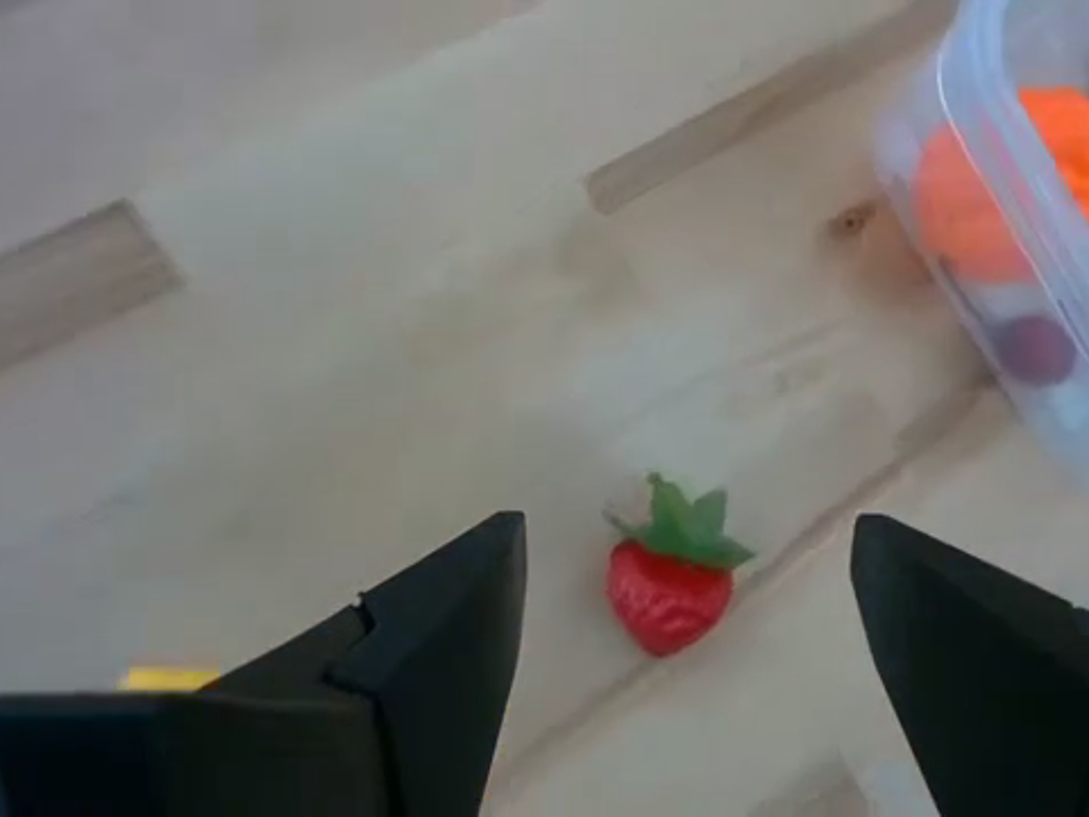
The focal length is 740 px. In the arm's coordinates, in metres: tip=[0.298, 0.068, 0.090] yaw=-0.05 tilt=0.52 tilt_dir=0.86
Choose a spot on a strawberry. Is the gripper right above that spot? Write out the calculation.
Strawberry: at (672, 586)
Where the gripper would land: (554, 506)
Offset right in the image ≈ 0.023 m
Offset up in the image ≈ -0.018 m
Image right, in the arm's axes = (cos(yaw), sin(yaw)) = (cos(-0.05), sin(-0.05)) = (0.999, -0.050)
Image up, in the arm's axes = (-sin(yaw), cos(yaw)) = (0.050, 0.999)
Move = offset right × image right + offset up × image up = 0.023 × (0.999, -0.050) + (-0.018) × (0.050, 0.999) = (0.022, -0.019) m
Target = tip + move = (0.298, 0.068) + (0.022, -0.019) = (0.320, 0.049) m
Length of the move = √(0.022² + (-0.019)²) = 0.029 m
Lined up (within 0.02 m)? 0.029 ≥ 0.02, so no
